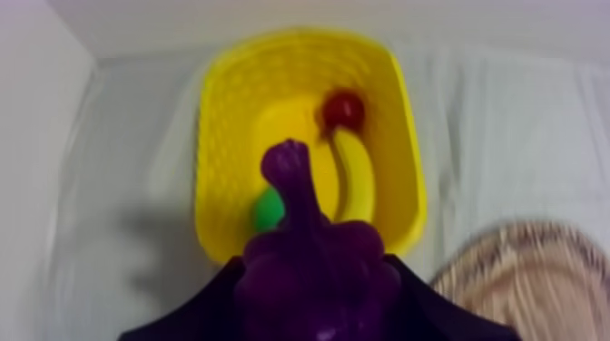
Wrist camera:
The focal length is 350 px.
The camera sees the banana @ (356,177) at a depth of 15 inches.
The picture puts the green fruit @ (267,209) at a depth of 14 inches.
Of the spot at pixel (579,203) and the spot at pixel (129,66), the one sitting further away is the spot at pixel (129,66).
The camera sees the small red fruit @ (343,110) at a depth of 15 inches.
The depth of the spot at pixel (311,52) is 15 inches.
